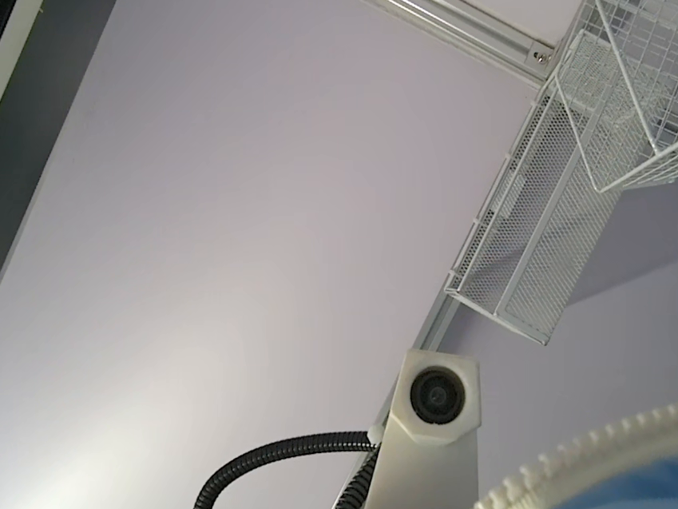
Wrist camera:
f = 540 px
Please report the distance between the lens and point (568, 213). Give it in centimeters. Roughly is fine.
48 centimeters.
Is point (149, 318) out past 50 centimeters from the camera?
Yes.
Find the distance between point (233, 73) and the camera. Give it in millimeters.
720 millimeters.
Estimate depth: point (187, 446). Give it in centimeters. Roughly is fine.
70 centimeters.
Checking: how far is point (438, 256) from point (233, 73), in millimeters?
335 millimeters.
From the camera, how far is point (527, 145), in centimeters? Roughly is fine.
62 centimeters.
